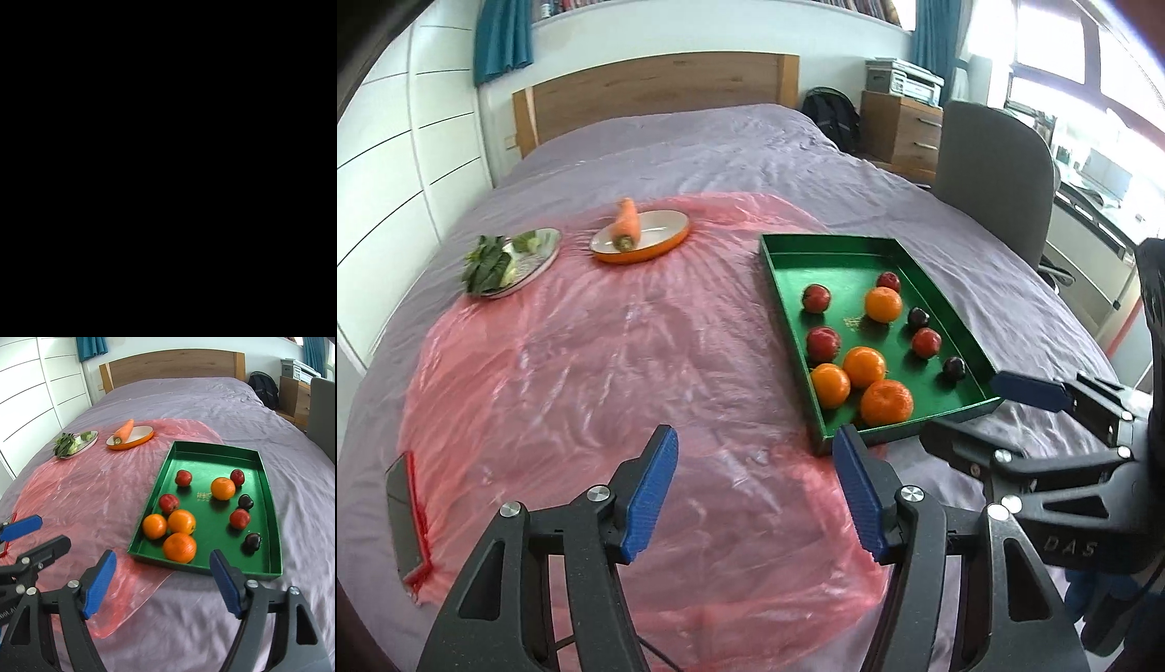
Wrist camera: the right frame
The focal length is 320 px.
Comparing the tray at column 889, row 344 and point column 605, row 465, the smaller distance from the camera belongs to point column 605, row 465.
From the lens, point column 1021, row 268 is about forty-seven centimetres away.
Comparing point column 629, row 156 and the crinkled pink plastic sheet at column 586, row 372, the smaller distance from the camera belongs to the crinkled pink plastic sheet at column 586, row 372.
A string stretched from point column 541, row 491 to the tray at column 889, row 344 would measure thirty-seven centimetres.
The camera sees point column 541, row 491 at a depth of twenty centimetres.
